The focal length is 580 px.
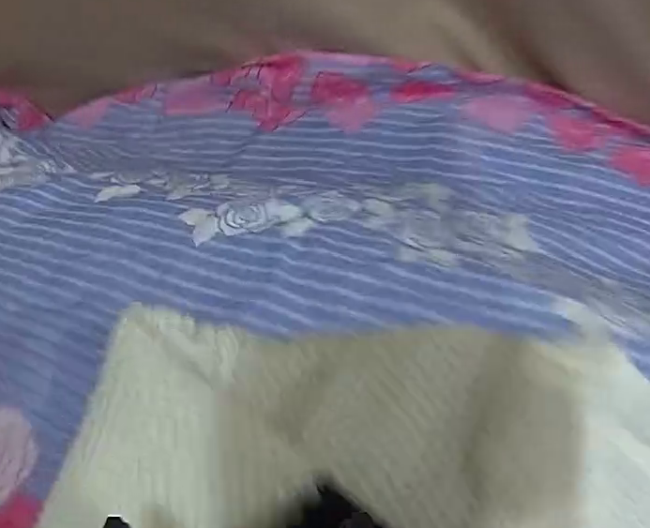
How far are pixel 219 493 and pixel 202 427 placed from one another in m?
0.02

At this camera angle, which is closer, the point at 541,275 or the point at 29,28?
the point at 541,275

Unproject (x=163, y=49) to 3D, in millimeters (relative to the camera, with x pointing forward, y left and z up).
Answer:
(249, 69, 102)

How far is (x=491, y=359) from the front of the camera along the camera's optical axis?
0.475 feet

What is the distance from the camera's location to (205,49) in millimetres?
244

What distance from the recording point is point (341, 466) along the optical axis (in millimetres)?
131

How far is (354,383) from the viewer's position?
0.15m

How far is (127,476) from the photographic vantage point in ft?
0.44

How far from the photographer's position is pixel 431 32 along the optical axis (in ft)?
0.70

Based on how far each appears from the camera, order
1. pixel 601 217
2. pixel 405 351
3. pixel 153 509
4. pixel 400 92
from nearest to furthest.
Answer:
pixel 153 509 < pixel 405 351 < pixel 601 217 < pixel 400 92

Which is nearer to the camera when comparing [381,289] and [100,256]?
[381,289]

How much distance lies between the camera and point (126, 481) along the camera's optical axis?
132 mm

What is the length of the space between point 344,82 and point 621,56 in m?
0.11

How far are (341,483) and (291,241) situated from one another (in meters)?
0.08

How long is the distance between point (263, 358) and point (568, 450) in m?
0.08

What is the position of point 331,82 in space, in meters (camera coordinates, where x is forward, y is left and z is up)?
(0.241, -0.005, 0.078)

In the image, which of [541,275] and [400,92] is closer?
[541,275]

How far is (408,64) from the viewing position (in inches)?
9.16

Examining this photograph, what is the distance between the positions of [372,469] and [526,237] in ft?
0.30

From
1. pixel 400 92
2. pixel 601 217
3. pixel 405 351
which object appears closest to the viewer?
pixel 405 351

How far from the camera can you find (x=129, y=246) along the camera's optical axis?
0.20 metres

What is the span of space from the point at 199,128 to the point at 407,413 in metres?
0.16

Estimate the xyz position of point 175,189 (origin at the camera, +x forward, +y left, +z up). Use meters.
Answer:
(0.216, 0.055, 0.029)
